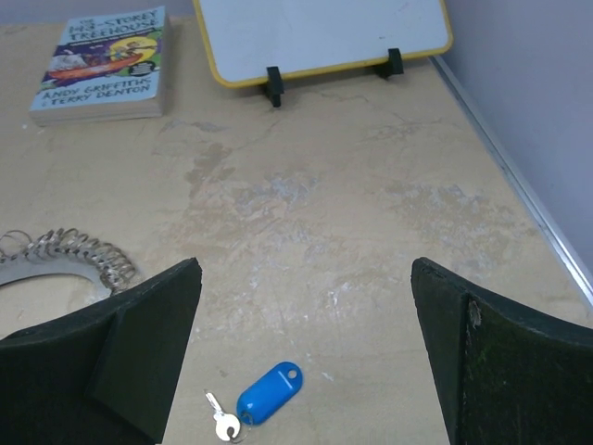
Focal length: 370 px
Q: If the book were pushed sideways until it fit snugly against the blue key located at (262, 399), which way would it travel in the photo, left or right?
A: right
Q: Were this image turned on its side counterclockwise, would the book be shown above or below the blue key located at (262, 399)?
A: below
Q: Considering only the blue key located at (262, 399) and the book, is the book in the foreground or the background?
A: the background
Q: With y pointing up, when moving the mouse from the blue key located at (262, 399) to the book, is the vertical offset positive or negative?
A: positive
